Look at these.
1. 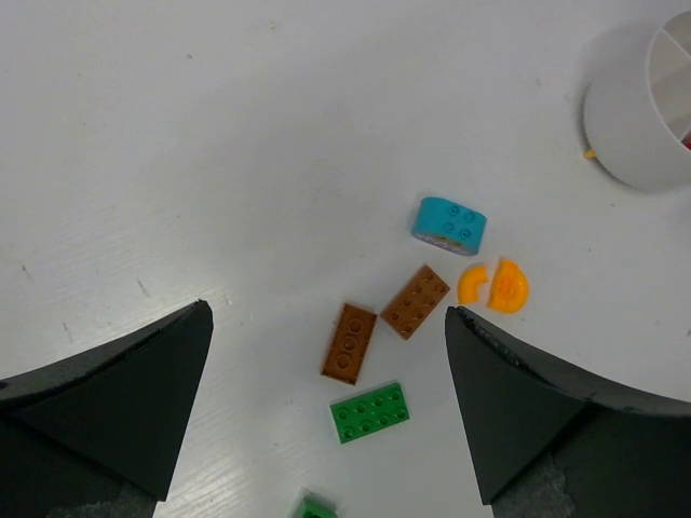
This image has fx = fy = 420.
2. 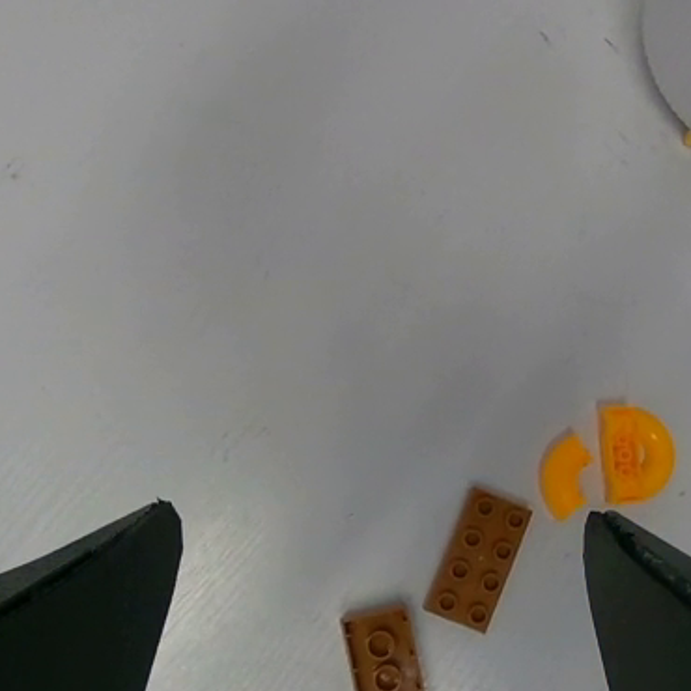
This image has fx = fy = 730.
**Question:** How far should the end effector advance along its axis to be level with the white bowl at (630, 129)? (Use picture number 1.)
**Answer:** The approach-axis offset between the TCP and the white bowl at (630, 129) is 0.255 m.

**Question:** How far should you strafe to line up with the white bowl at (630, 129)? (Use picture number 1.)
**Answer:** Measured sideways from the fingers, the position of the white bowl at (630, 129) is 0.262 m right.

